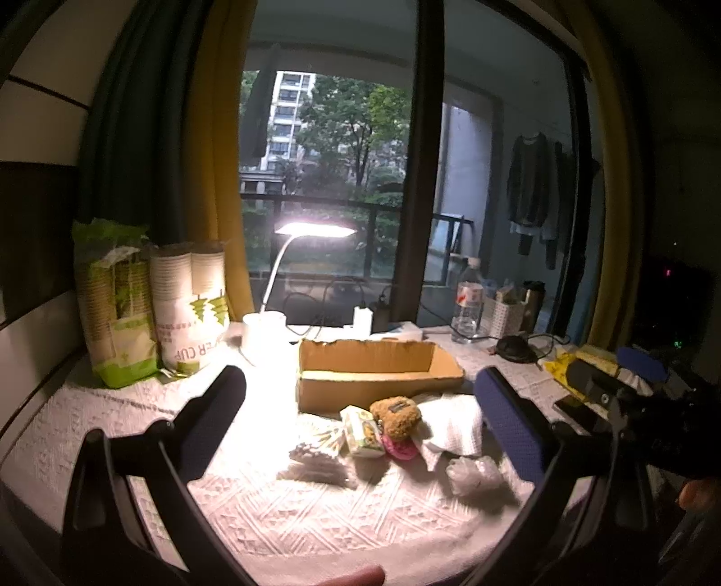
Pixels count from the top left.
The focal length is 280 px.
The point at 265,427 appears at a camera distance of 33.2 centimeters.
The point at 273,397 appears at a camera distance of 39.9 centimeters.
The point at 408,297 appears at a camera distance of 78.6 centimeters.
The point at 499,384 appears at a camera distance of 9.2 centimeters.
